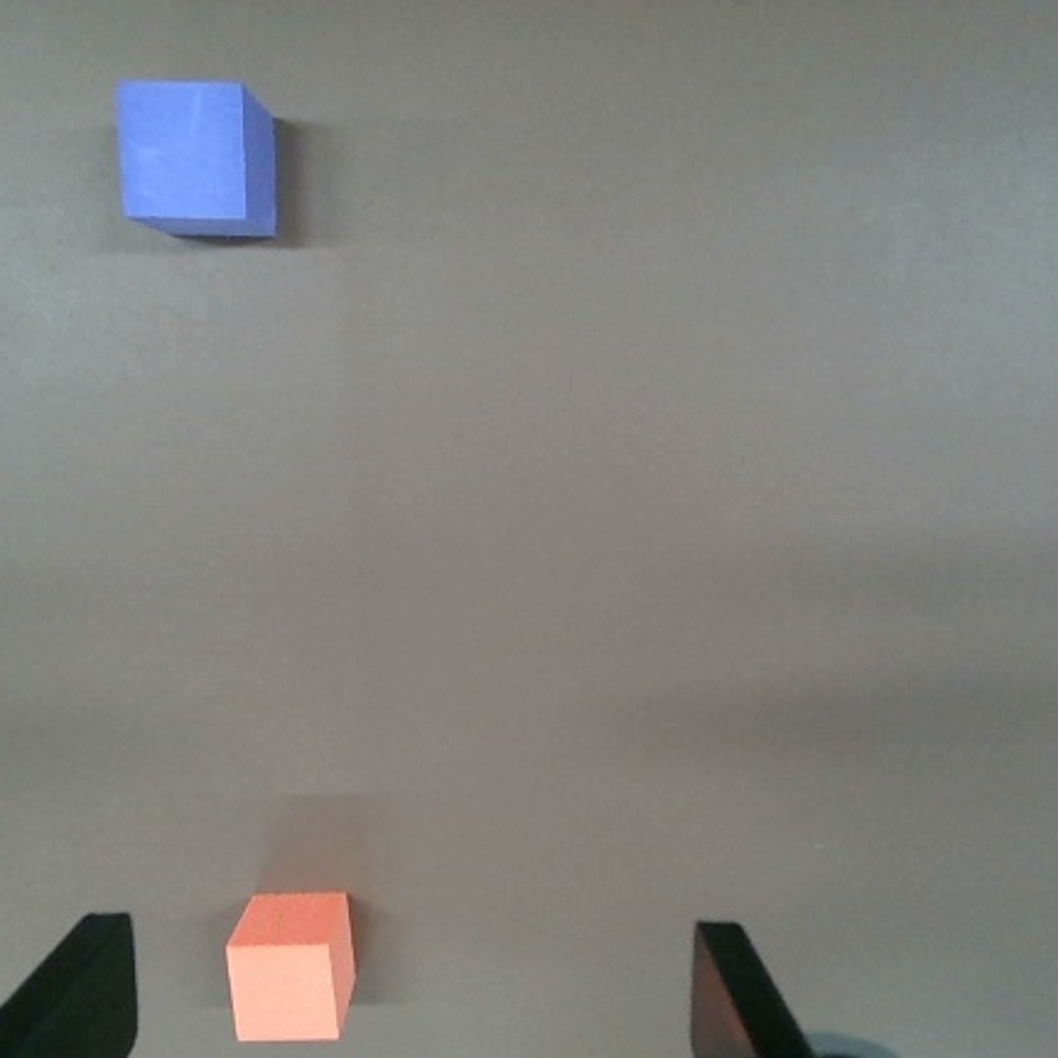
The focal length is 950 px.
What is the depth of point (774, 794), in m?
0.576
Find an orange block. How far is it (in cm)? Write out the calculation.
Location: (290, 946)
Edge pixels: (288, 893), (293, 1038)
Apparent span = sqrt((293 - 288)^2 + (1038 - 893)^2) = 145 px
Real span ≈ 8.3 cm
Depth = focal length * real span / apparent span = 950 * 8.3 / 145 = 54.4 cm
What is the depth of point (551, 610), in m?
0.553
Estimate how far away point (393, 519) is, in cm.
54.4
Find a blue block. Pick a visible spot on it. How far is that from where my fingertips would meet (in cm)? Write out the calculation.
Where the fingertips would meet: at (422, 938), depth ≈ 16.4 cm
Blue block: at (197, 141), depth ≈ 44.4 cm
Ahead = object depth - fingertip depth = 44.4 - 16.4 = 28.0 cm
Right of the fingertips ≈ -12.5 cm
Down from the fingertips ≈ -27.3 cm
Distance = sqrt(ahead^2 + right^2 + down^2) = sqrt(28.0^2 + (-12.5)^2 + (-27.3)^2) = 41.1 cm
